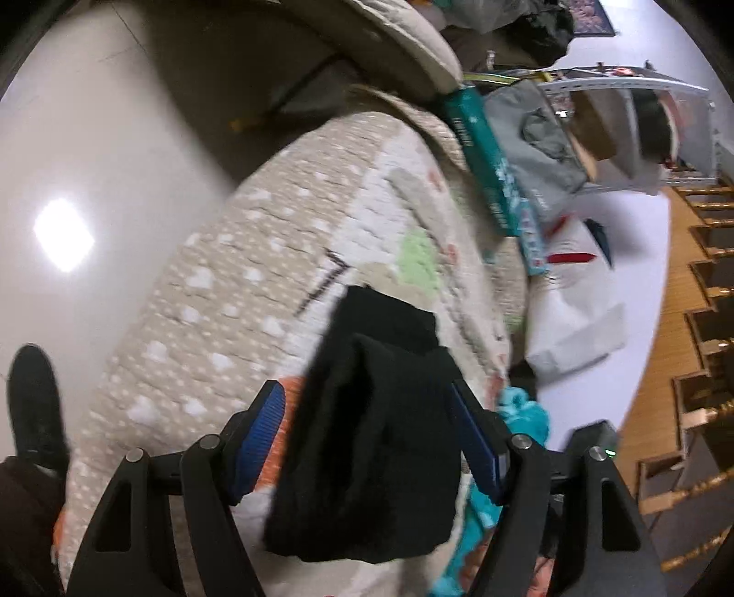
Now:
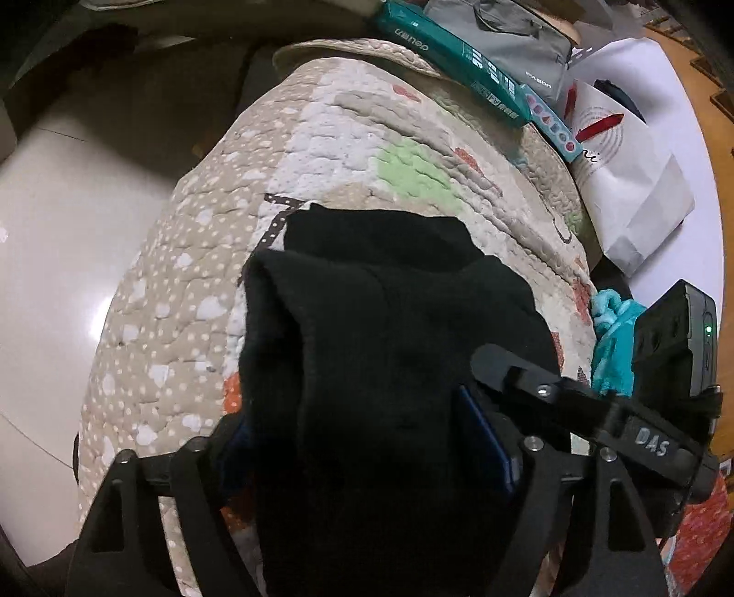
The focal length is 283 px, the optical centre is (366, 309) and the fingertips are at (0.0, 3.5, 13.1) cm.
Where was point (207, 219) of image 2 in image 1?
[278, 247]
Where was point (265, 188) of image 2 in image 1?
[327, 243]
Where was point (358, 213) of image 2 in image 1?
[386, 297]
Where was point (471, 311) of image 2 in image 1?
[433, 384]
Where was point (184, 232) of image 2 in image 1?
[255, 248]
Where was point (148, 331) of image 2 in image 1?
[212, 322]
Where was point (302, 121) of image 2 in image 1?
[362, 188]
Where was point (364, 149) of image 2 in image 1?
[393, 232]
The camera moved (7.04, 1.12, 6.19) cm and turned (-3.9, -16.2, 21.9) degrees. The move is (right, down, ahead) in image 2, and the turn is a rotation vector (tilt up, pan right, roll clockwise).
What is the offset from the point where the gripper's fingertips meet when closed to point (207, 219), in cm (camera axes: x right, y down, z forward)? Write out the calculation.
Match in image 1: (278, 247)
Lens distortion: too large to triangulate
Depth ~ 14.2 cm
Right of the camera ~ -9.4 cm
Down from the camera ~ -5.3 cm
Offset = (right, down, depth) - fingertips = (-9.4, -5.3, 14.2) - (0.0, 3.5, 13.1) = (-9.4, -8.8, 1.1) cm
If I closed now, would that point be between the fingertips? no
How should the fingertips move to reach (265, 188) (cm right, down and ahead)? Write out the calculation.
Match in image 1: (327, 243)
Lens distortion: too large to triangulate
Depth ~ 15.3 cm
Right of the camera ~ -6.1 cm
Down from the camera ~ -7.4 cm
Offset = (right, down, depth) - fingertips = (-6.1, -7.4, 15.3) - (0.0, 3.5, 13.1) = (-6.1, -10.9, 2.2) cm
If I closed now, would that point be between the fingertips? no
